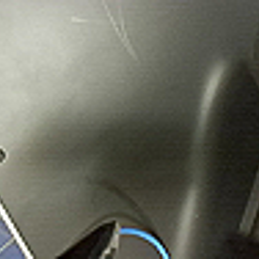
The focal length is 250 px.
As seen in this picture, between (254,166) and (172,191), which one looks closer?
(254,166)

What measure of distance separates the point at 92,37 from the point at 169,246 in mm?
171

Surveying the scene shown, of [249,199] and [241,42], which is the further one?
[241,42]

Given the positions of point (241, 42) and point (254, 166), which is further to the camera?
point (241, 42)

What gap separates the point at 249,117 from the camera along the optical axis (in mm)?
171

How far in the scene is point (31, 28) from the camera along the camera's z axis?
164 millimetres

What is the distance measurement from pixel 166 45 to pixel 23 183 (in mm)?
140

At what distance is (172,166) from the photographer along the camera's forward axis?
0.191 metres

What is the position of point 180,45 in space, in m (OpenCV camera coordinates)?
(0.038, -0.063, 0.184)

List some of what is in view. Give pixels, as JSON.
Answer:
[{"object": "blue cable", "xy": [147, 238]}]

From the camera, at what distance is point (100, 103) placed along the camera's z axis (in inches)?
6.99

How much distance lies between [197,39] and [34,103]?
12.6 cm

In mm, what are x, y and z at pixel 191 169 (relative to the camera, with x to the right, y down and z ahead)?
(49, 32, 192)

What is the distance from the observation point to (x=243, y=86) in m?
0.179

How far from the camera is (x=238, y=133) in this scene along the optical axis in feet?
0.576

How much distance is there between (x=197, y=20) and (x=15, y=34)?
0.127m

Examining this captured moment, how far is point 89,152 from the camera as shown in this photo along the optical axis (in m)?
0.179

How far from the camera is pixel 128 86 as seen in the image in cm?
18.0
